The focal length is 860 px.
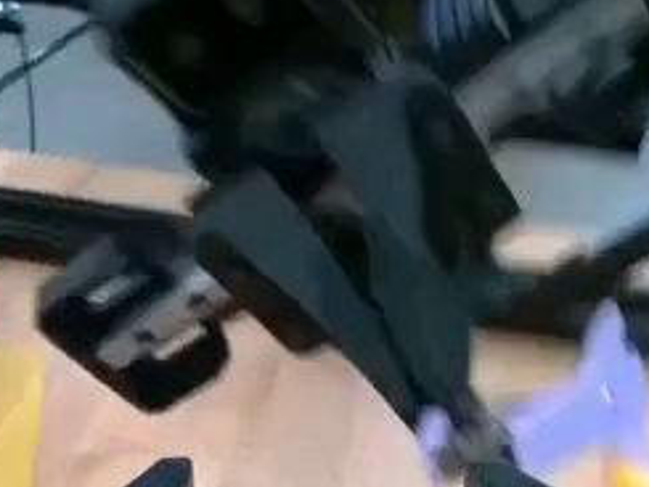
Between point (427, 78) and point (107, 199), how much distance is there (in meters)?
0.527

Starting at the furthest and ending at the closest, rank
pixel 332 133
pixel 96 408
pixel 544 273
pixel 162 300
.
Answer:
1. pixel 544 273
2. pixel 96 408
3. pixel 162 300
4. pixel 332 133

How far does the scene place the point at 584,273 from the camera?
1.857 ft

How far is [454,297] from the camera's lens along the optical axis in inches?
7.39

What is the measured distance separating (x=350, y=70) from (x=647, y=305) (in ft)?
1.472

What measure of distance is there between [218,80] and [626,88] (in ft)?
0.352

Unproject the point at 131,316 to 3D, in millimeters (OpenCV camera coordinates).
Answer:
(-56, 21, 244)

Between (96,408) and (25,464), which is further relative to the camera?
(96,408)

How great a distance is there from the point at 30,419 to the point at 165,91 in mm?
228

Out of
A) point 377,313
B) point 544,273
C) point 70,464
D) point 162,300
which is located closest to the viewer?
point 377,313

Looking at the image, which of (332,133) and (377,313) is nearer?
(377,313)

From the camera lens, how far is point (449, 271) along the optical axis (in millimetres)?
195

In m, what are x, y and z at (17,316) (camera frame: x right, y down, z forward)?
(-0.203, 0.047, 0.547)

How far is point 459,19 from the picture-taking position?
22.9 centimetres

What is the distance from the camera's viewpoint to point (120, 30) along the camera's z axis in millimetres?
202

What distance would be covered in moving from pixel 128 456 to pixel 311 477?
0.320 feet

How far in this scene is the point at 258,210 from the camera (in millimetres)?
208

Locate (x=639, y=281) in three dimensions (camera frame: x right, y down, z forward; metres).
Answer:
(0.223, 0.029, 0.636)

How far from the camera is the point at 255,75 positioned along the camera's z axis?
22.5cm

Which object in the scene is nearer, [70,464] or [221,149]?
[221,149]

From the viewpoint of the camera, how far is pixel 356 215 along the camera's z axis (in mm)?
201

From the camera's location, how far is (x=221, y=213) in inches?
8.33

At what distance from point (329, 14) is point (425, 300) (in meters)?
0.081
